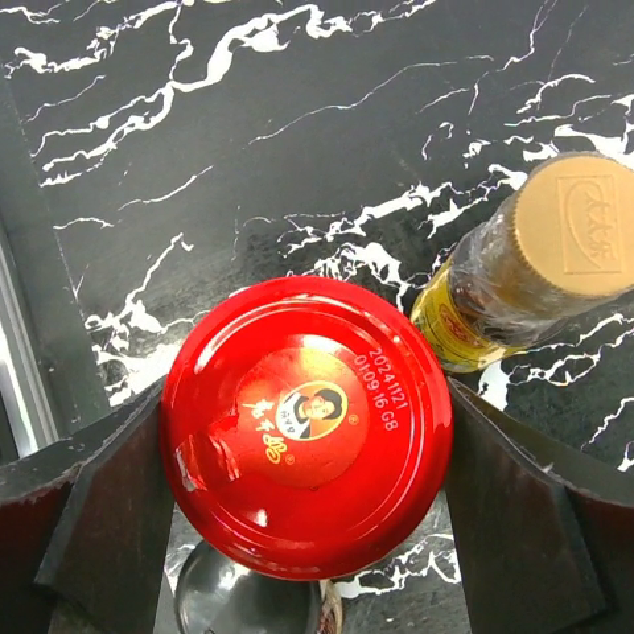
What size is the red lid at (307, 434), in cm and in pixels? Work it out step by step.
Real size ≈ 6.5 cm
Edge pixels: (307, 278), (307, 579)
Size in the image = 579 - 278 = 301 px
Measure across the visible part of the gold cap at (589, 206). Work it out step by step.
Real size ≈ 2.8 cm
Edge pixels: (589, 153), (589, 297)
Size in the image = 297 - 153 = 144 px
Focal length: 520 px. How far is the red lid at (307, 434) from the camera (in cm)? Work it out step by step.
Distance from the camera = focal length · real size / size in the image = 520 · 6.5 / 301 = 11.2 cm
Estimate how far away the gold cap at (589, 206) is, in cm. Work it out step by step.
Distance from the camera = focal length · real size / size in the image = 520 · 2.8 / 144 = 10.1 cm
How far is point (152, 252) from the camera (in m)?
0.265
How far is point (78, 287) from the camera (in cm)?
26.7
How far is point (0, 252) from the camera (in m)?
0.276
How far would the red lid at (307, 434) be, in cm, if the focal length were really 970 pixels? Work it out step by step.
Distance from the camera = focal length · real size / size in the image = 970 · 6.5 / 301 = 20.9 cm
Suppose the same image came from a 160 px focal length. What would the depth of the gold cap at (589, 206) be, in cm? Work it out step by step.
Distance from the camera = focal length · real size / size in the image = 160 · 2.8 / 144 = 3.1 cm
